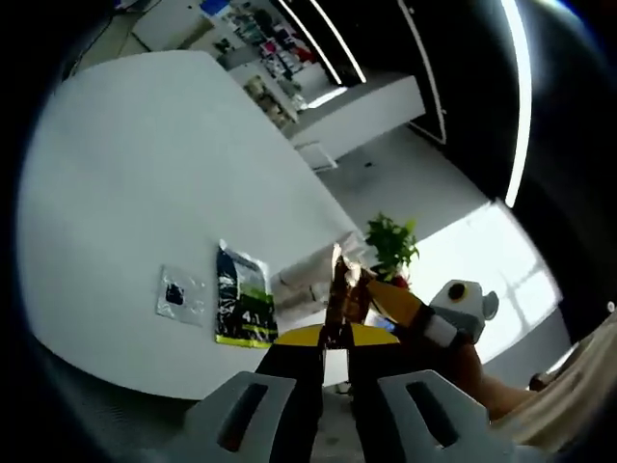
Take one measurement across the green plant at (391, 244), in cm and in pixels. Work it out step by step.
Real size ~ 32.1 cm
Edges: (388, 217), (396, 273)
Apparent size = sqrt((396 - 388)**2 + (273 - 217)**2) = 57 px
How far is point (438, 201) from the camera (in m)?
2.488
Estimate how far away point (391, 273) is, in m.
1.087
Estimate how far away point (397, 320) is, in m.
0.145
